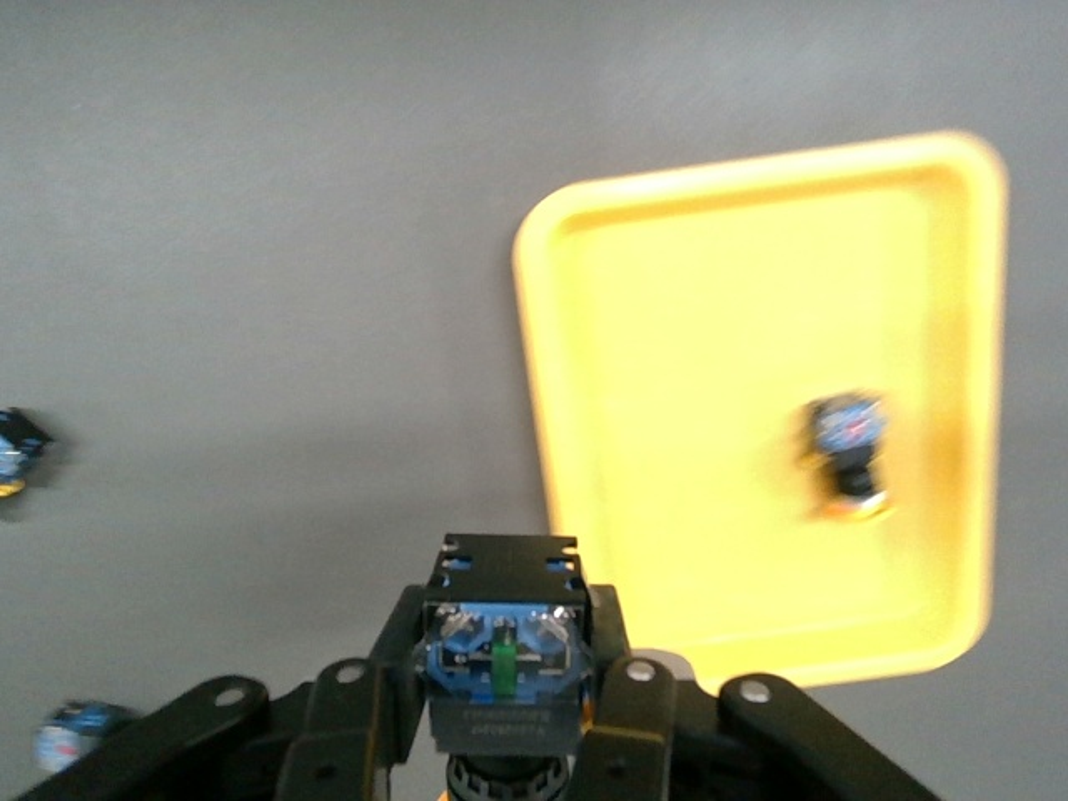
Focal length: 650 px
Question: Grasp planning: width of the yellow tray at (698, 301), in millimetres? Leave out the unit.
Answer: 273

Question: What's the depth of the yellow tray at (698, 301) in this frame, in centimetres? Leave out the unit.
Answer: 38.8

